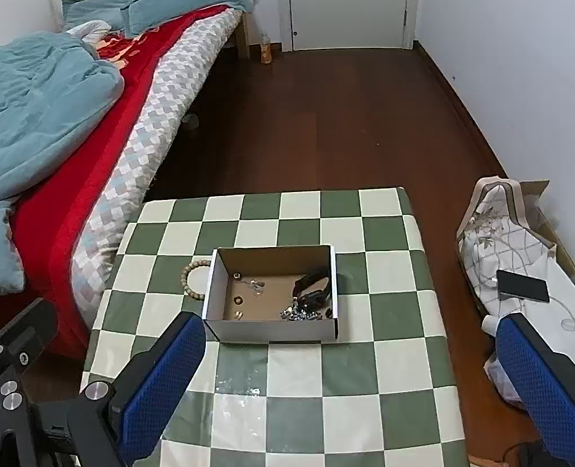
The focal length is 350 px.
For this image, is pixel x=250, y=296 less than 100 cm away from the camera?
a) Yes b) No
a)
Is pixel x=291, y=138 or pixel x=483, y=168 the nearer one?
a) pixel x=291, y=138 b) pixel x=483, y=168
b)
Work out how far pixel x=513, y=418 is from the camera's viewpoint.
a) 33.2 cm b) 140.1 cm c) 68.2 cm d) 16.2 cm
c)
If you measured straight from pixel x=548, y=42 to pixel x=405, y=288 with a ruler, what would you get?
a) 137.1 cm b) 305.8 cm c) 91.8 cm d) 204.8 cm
c)
